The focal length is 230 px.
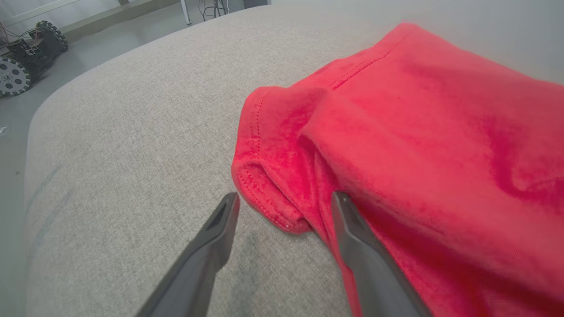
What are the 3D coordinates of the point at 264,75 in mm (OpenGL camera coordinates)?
(-18, 88, -243)

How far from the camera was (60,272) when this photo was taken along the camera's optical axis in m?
0.131

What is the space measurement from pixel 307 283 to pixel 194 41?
0.361 meters

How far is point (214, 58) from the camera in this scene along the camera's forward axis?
11.35 inches

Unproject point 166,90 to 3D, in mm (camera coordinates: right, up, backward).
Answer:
(-122, 72, -243)

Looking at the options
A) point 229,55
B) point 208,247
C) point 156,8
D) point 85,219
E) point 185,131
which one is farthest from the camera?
point 156,8

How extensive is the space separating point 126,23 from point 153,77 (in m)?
2.269

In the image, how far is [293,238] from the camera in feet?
0.404

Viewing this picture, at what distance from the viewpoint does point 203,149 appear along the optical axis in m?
0.176

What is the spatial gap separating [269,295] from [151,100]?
21.8 centimetres

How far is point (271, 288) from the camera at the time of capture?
10.9cm

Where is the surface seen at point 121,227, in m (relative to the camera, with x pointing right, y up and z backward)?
(-0.102, -0.044, -0.144)

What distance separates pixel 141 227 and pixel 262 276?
8.4 cm

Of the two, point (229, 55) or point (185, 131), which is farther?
point (229, 55)

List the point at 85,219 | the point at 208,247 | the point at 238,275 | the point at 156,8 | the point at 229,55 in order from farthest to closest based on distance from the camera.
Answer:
the point at 156,8, the point at 229,55, the point at 85,219, the point at 238,275, the point at 208,247

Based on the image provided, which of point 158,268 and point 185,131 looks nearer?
point 158,268

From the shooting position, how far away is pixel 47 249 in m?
0.143

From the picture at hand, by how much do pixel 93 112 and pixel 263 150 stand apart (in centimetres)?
21.0

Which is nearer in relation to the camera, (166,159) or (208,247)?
(208,247)

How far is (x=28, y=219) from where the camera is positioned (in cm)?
16.2

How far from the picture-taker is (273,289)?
109mm

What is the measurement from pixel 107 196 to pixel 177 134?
68 millimetres

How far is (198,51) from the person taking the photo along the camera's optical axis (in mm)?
309
